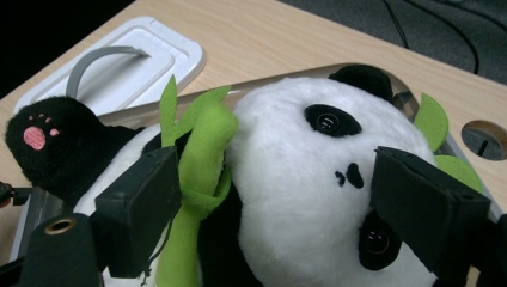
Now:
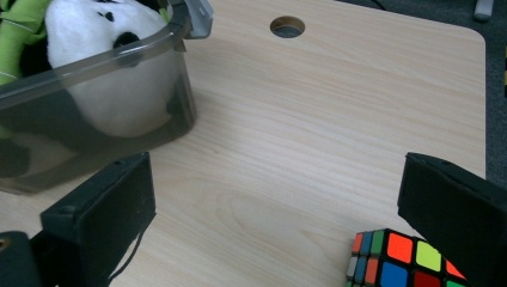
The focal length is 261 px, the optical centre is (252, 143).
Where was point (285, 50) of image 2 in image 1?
[488, 181]
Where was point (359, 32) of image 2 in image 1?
out of view
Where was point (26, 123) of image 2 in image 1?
out of view
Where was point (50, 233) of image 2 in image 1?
on the gripper
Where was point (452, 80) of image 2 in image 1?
out of view
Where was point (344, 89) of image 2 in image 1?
out of view
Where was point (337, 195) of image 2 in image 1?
out of view
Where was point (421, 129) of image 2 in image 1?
out of view
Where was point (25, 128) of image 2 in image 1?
out of view
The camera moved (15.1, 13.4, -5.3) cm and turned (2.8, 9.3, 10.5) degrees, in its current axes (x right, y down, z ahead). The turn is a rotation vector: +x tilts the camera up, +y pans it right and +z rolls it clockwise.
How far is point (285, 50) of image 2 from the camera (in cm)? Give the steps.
Same point in image 1: (488, 181)
Lens distortion: small
Without the rotation = (488, 181) rotated by (-2.8, -9.3, -10.5) degrees = (425, 154)
Shift in x = 425 - 285 = 140 px
Pixels from centre = 425 - 252 = 173 px
Depth = (focal length * move right - pixels from centre * move ahead) / shift = (261 * 15.1 - 173 * (-5.3)) / 140 = (3941.1 - (-916.9)) / 140 = 4858 / 140 = 34.7 cm
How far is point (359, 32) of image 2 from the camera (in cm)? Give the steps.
Same point in image 1: out of view, so can't triangulate
Estimated depth: about 35.5 cm
